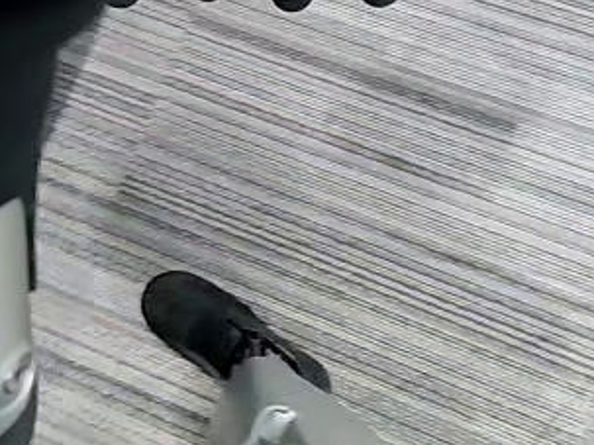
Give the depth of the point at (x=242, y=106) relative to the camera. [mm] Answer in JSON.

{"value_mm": 572}

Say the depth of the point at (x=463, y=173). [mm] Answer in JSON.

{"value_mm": 565}

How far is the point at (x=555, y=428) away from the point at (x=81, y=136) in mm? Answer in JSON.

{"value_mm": 482}

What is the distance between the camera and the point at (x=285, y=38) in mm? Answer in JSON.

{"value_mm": 582}

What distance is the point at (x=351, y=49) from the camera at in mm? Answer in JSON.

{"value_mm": 581}

